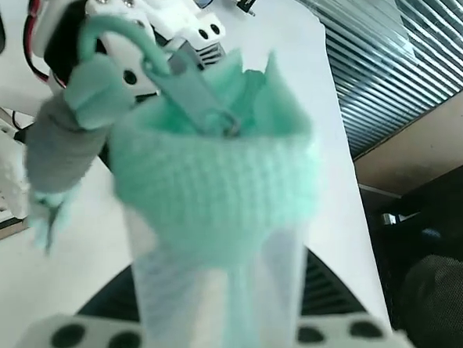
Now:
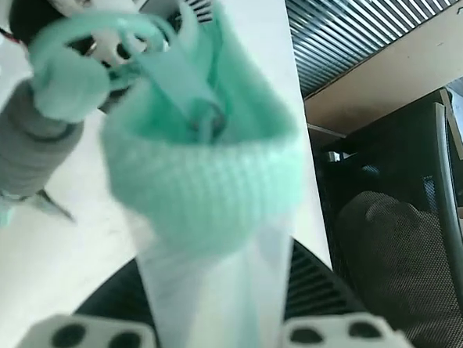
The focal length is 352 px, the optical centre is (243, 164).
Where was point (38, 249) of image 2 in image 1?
hidden
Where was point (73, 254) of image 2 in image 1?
hidden
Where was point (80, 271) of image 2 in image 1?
hidden
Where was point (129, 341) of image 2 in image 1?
on the gripper
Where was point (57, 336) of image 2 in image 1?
on the gripper
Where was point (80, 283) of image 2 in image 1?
hidden
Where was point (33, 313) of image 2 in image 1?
out of view
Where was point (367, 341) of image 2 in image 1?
on the gripper
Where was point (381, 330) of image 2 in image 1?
on the gripper
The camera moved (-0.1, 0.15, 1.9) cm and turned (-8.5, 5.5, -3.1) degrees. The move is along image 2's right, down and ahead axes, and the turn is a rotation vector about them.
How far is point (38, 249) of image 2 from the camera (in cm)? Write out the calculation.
Same point in image 1: hidden, so can't triangulate
Estimated depth ~ 29.2 cm
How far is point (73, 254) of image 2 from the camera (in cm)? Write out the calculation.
Same point in image 1: hidden, so can't triangulate
Estimated depth ~ 30.9 cm
